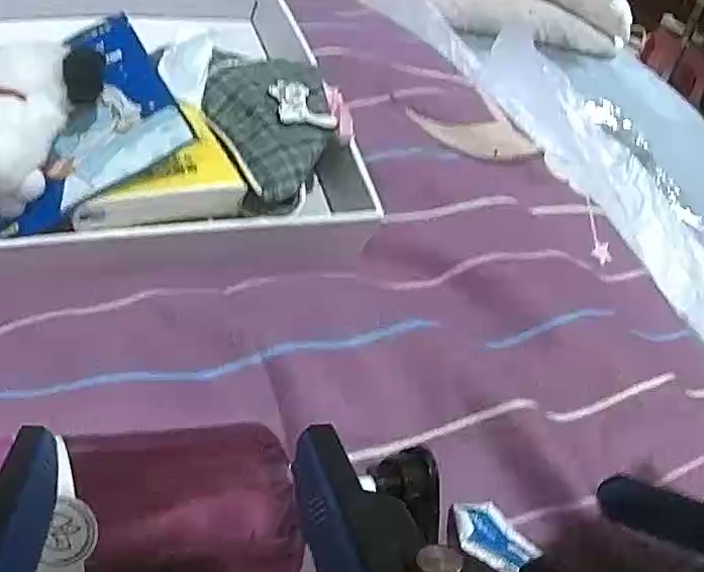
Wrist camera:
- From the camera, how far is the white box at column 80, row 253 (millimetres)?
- 216 mm
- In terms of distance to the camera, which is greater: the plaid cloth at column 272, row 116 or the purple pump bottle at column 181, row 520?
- the plaid cloth
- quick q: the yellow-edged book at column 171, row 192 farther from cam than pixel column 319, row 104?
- no
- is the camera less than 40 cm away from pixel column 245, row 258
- yes
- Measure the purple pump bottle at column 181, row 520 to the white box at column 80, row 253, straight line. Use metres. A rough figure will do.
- 0.12 m
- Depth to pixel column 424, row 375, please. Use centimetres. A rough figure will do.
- 24 cm
